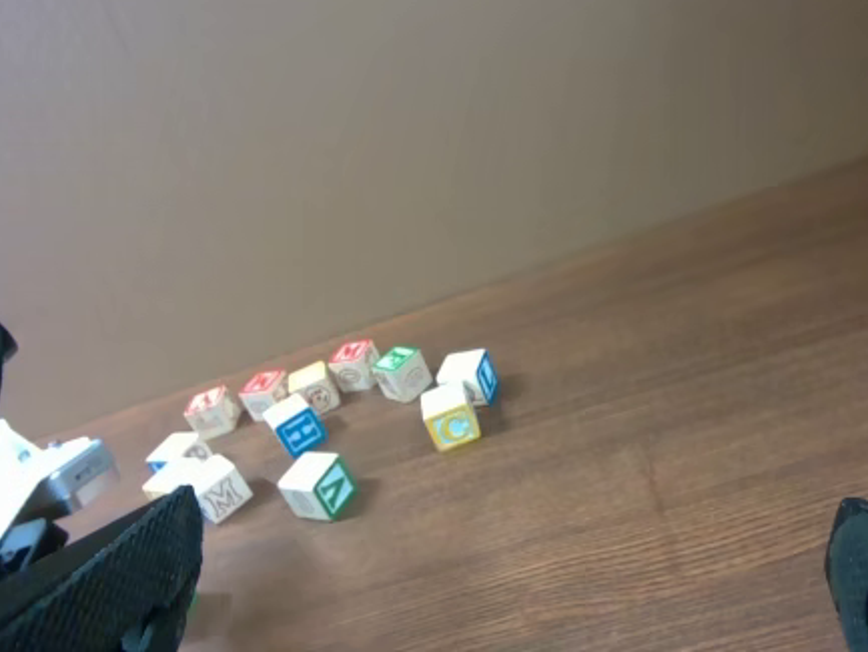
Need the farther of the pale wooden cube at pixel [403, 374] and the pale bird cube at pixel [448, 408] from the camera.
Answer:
The pale wooden cube
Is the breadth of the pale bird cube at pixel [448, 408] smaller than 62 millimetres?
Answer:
Yes
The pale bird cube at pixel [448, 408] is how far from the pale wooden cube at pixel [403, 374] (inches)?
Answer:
3.2 inches
